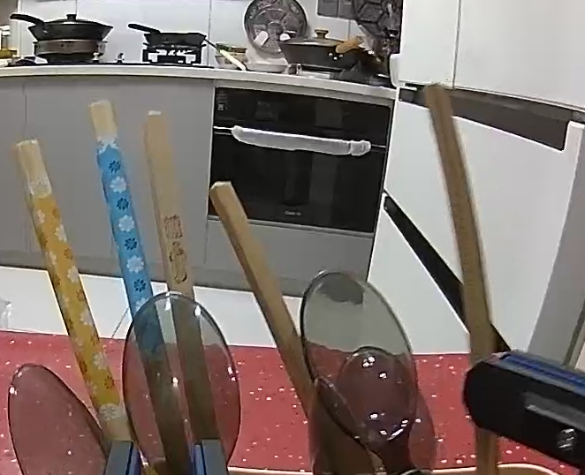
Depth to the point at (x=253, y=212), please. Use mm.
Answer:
1892
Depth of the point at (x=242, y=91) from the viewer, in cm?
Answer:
176.9
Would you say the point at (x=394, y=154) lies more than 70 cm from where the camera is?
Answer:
yep
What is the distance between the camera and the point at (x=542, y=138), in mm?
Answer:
582
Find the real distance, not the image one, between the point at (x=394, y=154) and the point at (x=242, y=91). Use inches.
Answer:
26.0
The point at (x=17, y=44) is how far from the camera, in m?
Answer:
2.001
